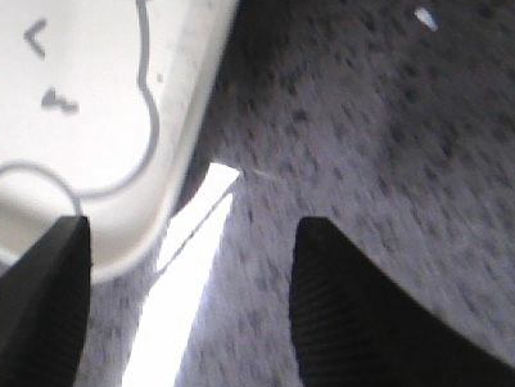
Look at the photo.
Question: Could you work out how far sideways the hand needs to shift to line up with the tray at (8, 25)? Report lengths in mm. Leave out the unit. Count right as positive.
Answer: -50

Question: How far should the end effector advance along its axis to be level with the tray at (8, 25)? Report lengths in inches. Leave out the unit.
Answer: 2.6

